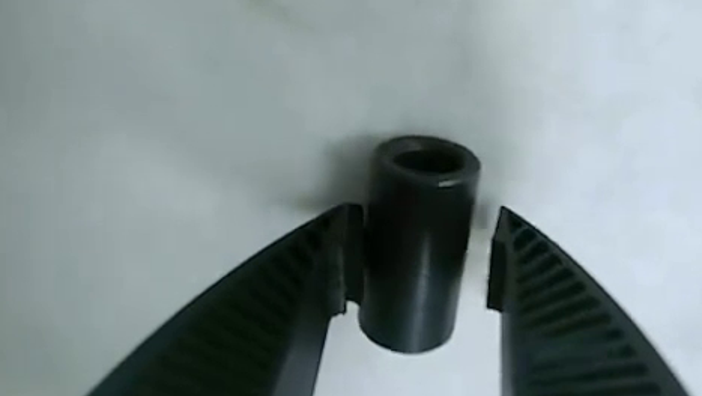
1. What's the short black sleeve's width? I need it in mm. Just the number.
20
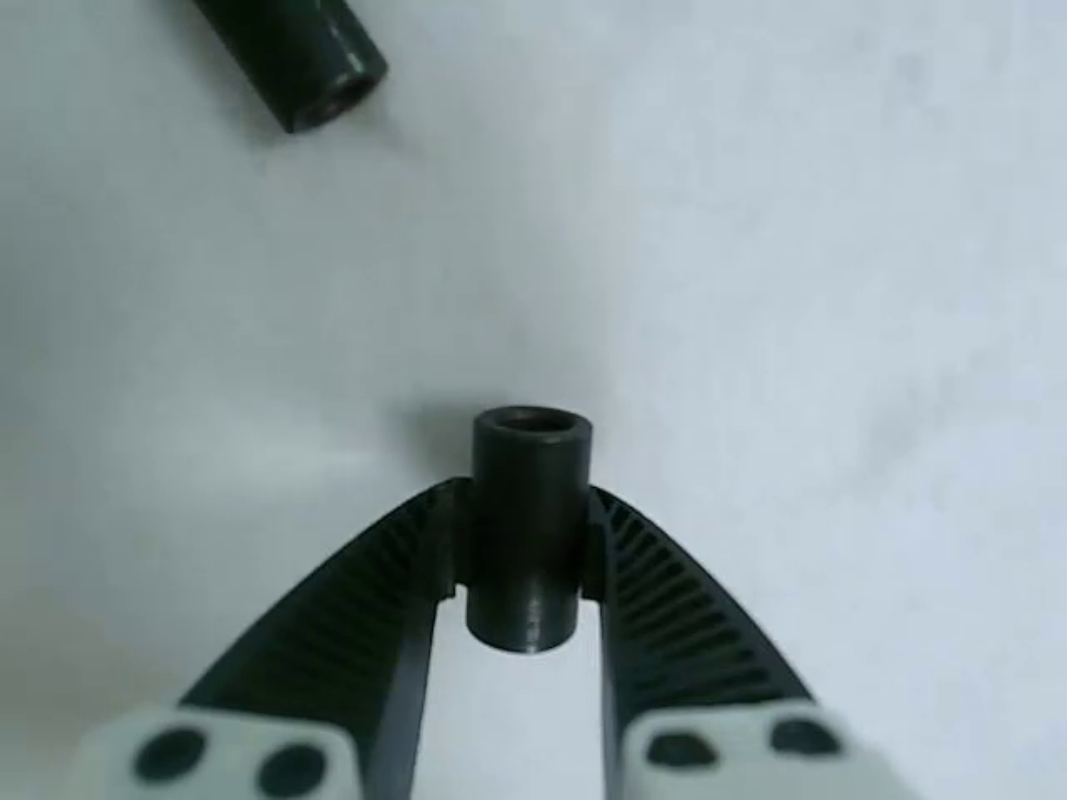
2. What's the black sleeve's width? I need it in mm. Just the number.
22
